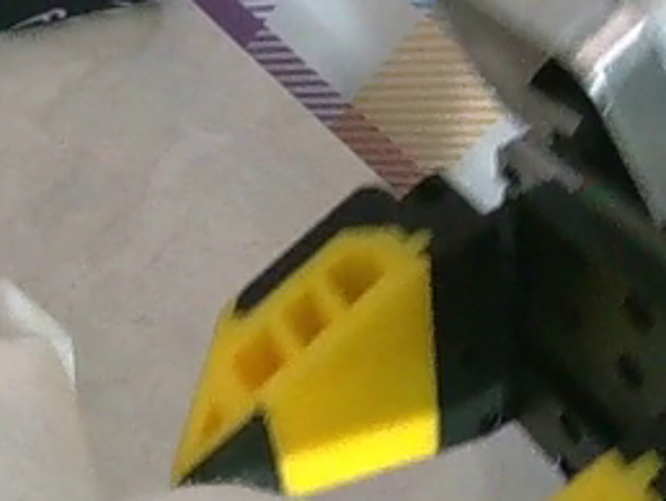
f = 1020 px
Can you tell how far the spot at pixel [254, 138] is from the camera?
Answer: 61.8 centimeters
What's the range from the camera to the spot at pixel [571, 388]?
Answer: 20.2 centimeters
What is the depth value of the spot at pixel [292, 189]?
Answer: 60.8 centimeters
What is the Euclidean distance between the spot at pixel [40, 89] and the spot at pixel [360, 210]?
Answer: 37.2 centimeters
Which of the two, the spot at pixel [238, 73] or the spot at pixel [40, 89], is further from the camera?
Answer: the spot at pixel [238, 73]
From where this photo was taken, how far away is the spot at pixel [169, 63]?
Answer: 61.3 centimeters
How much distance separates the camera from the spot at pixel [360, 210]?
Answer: 19.6 centimeters
